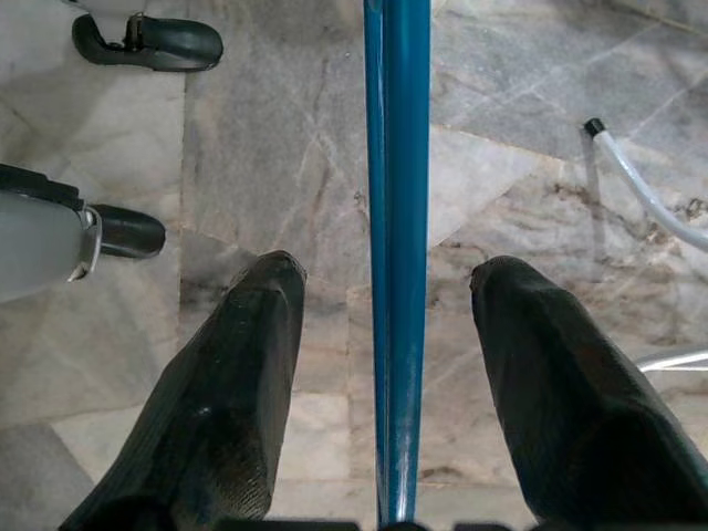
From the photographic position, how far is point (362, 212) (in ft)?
2.434

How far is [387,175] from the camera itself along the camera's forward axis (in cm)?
8.1

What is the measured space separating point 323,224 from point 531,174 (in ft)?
1.287

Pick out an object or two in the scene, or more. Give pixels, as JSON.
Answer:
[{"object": "hanger", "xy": [397, 221]}]

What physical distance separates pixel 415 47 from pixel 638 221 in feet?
3.191

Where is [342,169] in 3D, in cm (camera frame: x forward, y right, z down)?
(72.8, -1.7, -15.0)

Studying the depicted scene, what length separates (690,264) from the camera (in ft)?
2.996

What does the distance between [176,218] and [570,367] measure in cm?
69.1

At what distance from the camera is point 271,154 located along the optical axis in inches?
27.62

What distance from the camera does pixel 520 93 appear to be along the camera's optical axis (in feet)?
2.605

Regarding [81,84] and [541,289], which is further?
[81,84]

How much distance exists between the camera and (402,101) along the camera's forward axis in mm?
77

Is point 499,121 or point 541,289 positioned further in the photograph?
point 499,121

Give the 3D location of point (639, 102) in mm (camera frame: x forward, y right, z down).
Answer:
(854, 549, -307)

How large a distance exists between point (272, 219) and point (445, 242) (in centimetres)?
29.8

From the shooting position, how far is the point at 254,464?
64mm

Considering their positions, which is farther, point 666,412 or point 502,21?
point 502,21

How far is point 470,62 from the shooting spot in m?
0.767
